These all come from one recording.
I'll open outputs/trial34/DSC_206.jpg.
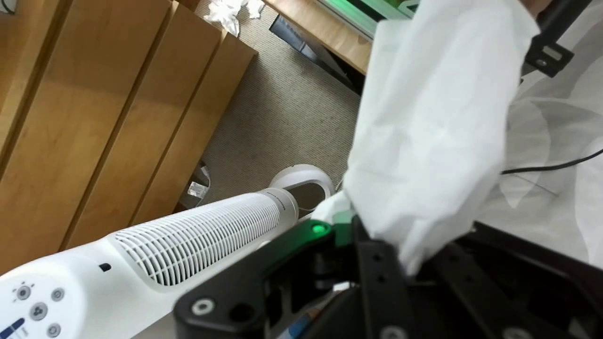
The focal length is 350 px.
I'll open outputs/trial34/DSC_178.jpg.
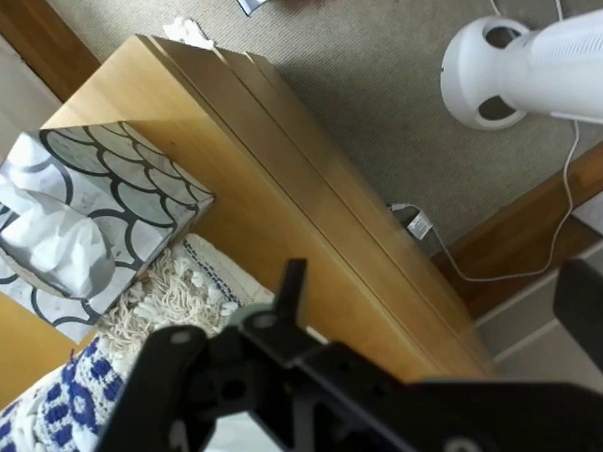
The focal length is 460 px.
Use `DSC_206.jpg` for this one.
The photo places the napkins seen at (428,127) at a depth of 10.8 centimeters.
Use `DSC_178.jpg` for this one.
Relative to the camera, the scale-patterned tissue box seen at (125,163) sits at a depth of 37.0 centimeters.
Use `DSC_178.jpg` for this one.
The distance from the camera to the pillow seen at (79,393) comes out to 39.9 centimeters.
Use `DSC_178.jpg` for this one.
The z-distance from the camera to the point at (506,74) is 88.2 centimeters.
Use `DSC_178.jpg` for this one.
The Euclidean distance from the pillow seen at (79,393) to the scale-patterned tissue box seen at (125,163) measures 19.5 centimeters.
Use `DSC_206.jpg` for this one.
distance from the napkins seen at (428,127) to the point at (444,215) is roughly 2.8 centimeters
